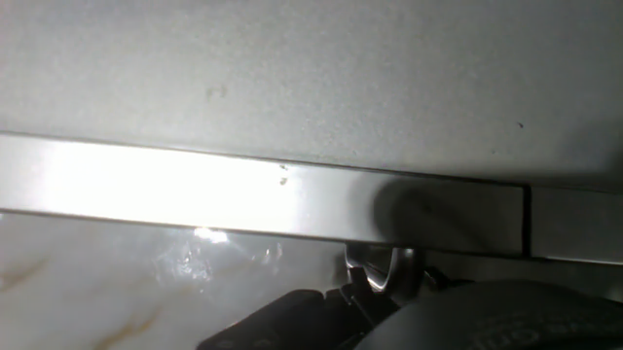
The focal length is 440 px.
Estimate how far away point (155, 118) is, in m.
0.139
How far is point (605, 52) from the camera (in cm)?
14.7
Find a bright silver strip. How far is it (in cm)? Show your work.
Pixel: (65, 178)
Edges: (256, 232), (263, 160)
Span in the image = √((263 − 256)² + (232 − 160)²) = 72 px
True span ≈ 2.3 cm
Distance = focal length × true span / span in the image = 440 × 2.3 / 72 = 14.1 cm
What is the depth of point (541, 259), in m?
0.148
